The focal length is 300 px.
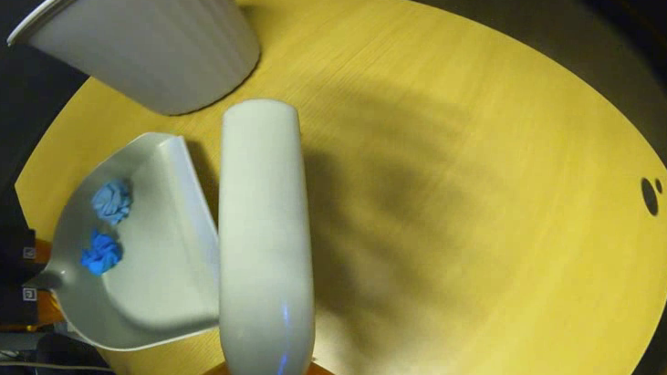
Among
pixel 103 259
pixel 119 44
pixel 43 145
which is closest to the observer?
pixel 119 44

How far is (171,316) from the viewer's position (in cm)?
19.5

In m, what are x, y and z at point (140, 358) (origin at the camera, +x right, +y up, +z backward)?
(-0.183, -0.185, -0.191)

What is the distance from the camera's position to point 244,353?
2.97 inches

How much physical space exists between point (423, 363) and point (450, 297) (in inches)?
2.22

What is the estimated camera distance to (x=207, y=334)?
0.192 meters

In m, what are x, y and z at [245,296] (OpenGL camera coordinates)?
(-0.027, -0.039, -0.082)

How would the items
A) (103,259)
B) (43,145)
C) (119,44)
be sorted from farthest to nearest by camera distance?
(43,145), (103,259), (119,44)

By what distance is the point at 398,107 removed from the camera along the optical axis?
0.223 m

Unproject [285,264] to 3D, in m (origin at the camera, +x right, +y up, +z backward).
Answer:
(-0.015, -0.028, -0.090)

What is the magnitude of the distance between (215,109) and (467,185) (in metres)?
0.225

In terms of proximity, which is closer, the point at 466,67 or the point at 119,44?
the point at 119,44

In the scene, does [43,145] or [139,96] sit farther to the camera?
[43,145]

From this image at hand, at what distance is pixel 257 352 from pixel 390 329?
0.130m

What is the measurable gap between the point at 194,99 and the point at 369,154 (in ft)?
0.531

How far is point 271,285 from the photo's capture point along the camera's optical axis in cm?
8.5

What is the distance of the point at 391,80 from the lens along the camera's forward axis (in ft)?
0.765

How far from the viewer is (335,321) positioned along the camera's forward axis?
184mm

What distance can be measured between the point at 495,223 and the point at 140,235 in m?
0.297

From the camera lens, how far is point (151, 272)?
0.210 meters

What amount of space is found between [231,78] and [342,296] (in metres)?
0.227

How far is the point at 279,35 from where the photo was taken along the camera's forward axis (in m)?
0.271
